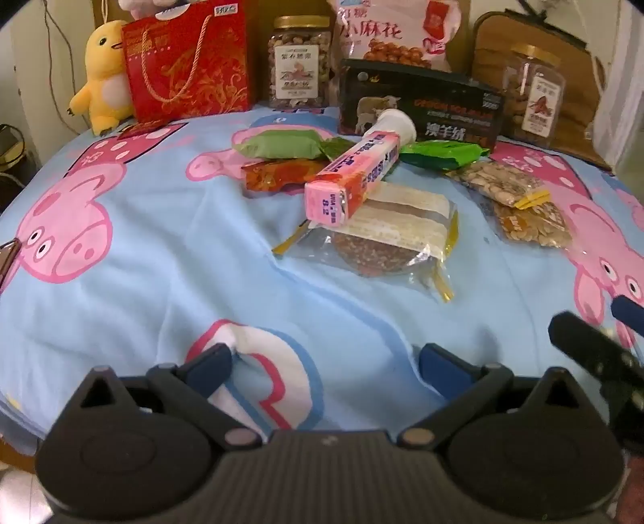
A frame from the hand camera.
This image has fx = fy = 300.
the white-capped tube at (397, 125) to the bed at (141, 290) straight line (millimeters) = 260
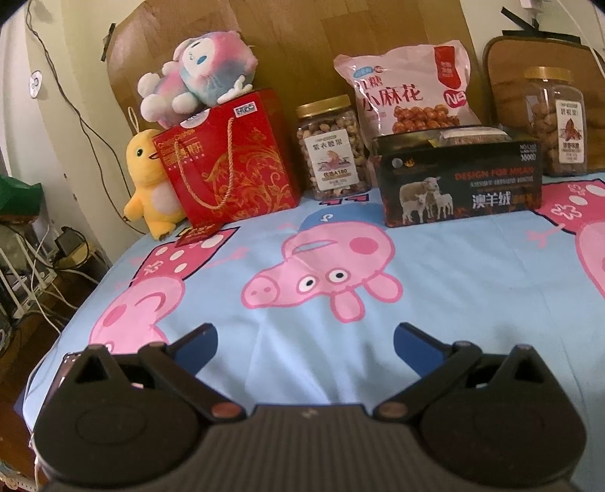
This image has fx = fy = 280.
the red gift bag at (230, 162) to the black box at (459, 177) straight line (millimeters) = 307
